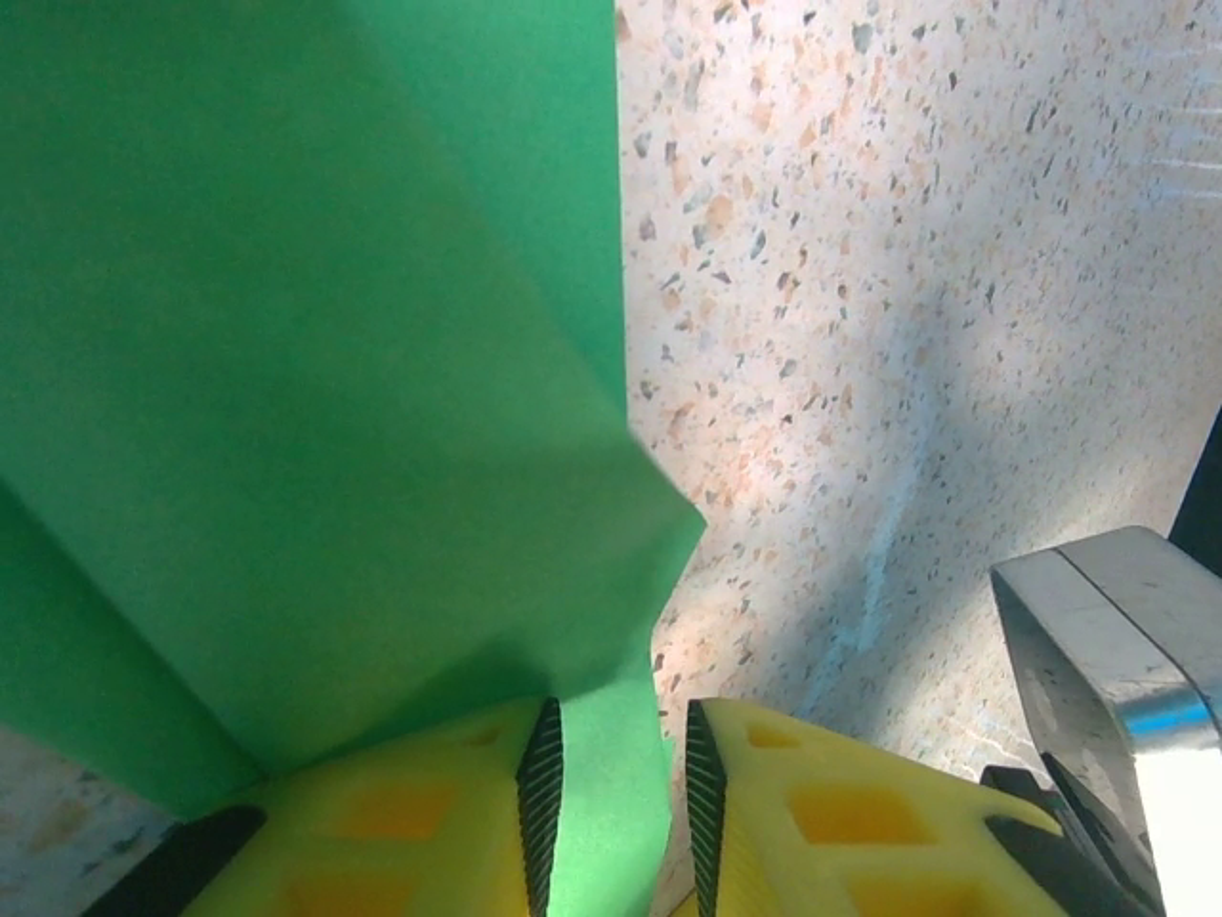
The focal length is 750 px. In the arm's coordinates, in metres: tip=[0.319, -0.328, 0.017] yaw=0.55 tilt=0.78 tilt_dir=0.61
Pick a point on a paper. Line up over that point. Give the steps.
Paper: pixel (344, 383)
Spot straight below the gripper: (590, 707)
Gap right in the picture ≈ -0.025 m
Gap up in the picture ≈ 0.051 m
Picture right, in the arm's axes = (cos(yaw), sin(yaw)) = (cos(0.55), sin(0.55)) = (0.853, 0.523)
Picture up, in the arm's axes = (-sin(yaw), cos(yaw)) = (-0.523, 0.853)
Move = gap right · picture right + gap up · picture up = -0.025 · (0.853, 0.523) + 0.051 · (-0.523, 0.853) = (-0.048, 0.030) m
Target = tip + move = (0.319, -0.328) + (-0.048, 0.030) = (0.271, -0.298) m
Distance to move = √((-0.048)² + 0.030²) = 0.057 m
Lined up to begin with (within 0.02 m)? 0.057 ≥ 0.02, so no
